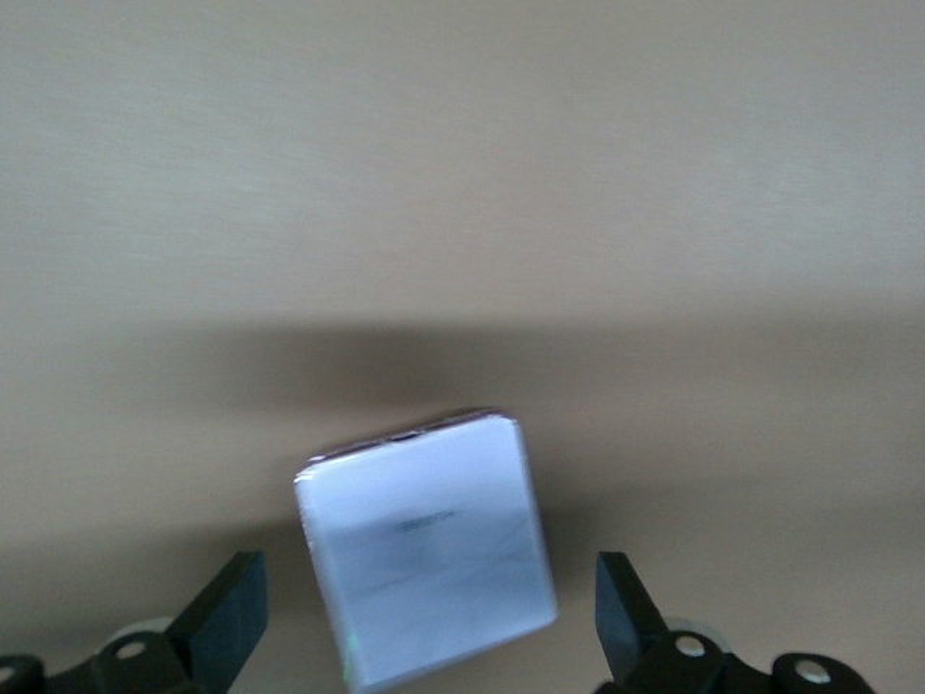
Query: How far away from the fingertips is the white-lavender phone at pixel (429, 547)?
Result: It measures 0.006 m.
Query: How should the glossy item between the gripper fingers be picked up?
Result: Gently, by its side edges.
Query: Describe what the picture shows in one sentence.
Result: A shiny, pale bluish-white phone lies at a tilt on a plain beige-grey surface, with two black gripper fingers on either side of it.
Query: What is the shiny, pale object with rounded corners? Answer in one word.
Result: Phone
